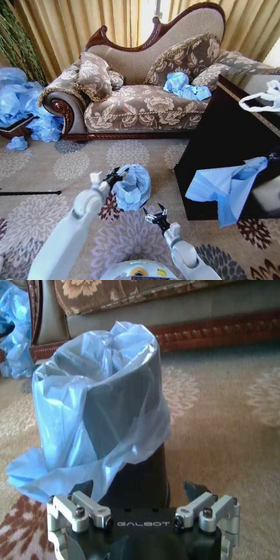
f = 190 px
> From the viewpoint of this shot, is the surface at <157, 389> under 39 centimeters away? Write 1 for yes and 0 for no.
1
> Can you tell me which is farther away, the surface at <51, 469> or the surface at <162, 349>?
The surface at <162, 349> is further away.
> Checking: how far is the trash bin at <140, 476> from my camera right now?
The camera is 33 centimeters from the trash bin at <140, 476>.
